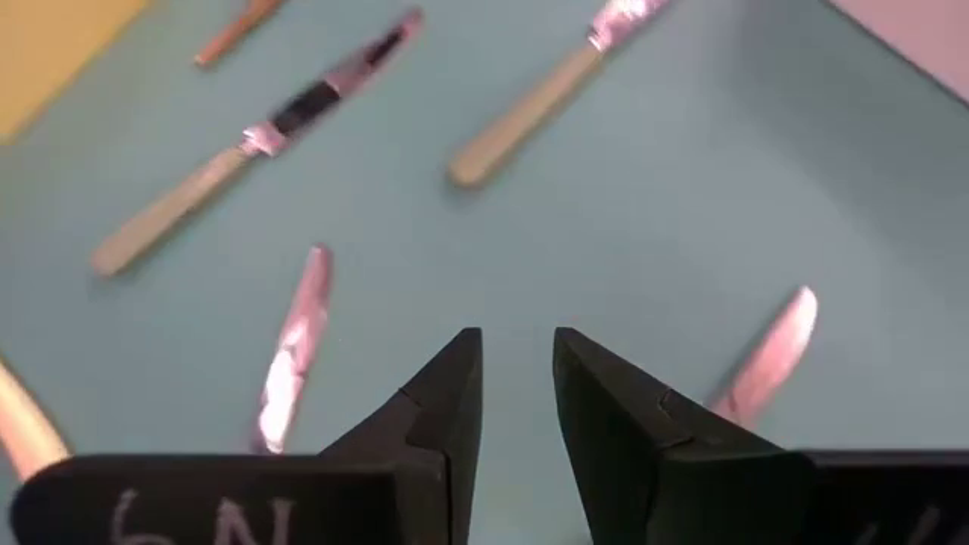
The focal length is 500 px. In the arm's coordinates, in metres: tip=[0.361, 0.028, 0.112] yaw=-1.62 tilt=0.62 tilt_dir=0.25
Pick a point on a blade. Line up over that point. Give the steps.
Blade: pixel (772, 362)
Going straight down, the gripper lands at: (557, 373)
Error right in the picture ≈ 0.090 m
Error up in the picture ≈ 0.004 m
Picture right, in the arm's axes = (cos(yaw), sin(yaw)) = (cos(-1.62), sin(-1.62)) = (-0.049, -0.999)
Picture up, in the arm's axes = (-sin(yaw), cos(yaw)) = (0.999, -0.049)
Move = error right × picture right + error up × picture up = 0.090 × (-0.049, -0.999) + 0.004 × (0.999, -0.049) = (0.000, -0.090) m
New position = tip + move = (0.361, 0.028) + (0.000, -0.090) = (0.361, -0.062) m
Distance to move = √(0.000² + (-0.090)²) = 0.090 m
Already lined up (within 0.02 m)? 0.090 ≥ 0.02, so no
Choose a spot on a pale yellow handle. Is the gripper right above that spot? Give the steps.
Pale yellow handle: pixel (489, 150)
Going straight down, the gripper lands at: (557, 373)
Error right in the picture ≈ -0.028 m
Error up in the picture ≈ 0.105 m
Picture right, in the arm's axes = (cos(yaw), sin(yaw)) = (cos(-1.62), sin(-1.62)) = (-0.049, -0.999)
Picture up, in the arm's axes = (-sin(yaw), cos(yaw)) = (0.999, -0.049)
Move = error right × picture right + error up × picture up = -0.028 × (-0.049, -0.999) + 0.105 × (0.999, -0.049) = (0.106, 0.023) m
New position = tip + move = (0.361, 0.028) + (0.106, 0.023) = (0.467, 0.051) m
Distance to move = √(0.106² + 0.023²) = 0.108 m
Lined up (within 0.02 m)? 0.108 ≥ 0.02, so no
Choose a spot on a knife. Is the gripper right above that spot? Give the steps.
Knife: pixel (308, 318)
Going straight down, the gripper lands at: (557, 373)
Error right in the picture ≈ -0.118 m
Error up in the picture ≈ 0.026 m
Picture right, in the arm's axes = (cos(yaw), sin(yaw)) = (cos(-1.62), sin(-1.62)) = (-0.049, -0.999)
Picture up, in the arm's axes = (-sin(yaw), cos(yaw)) = (0.999, -0.049)
Move = error right × picture right + error up × picture up = -0.118 × (-0.049, -0.999) + 0.026 × (0.999, -0.049) = (0.032, 0.117) m
New position = tip + move = (0.361, 0.028) + (0.032, 0.117) = (0.393, 0.145) m
Distance to move = √(0.032² + 0.117²) = 0.121 m
Lined up (within 0.02 m)? 0.121 ≥ 0.02, so no
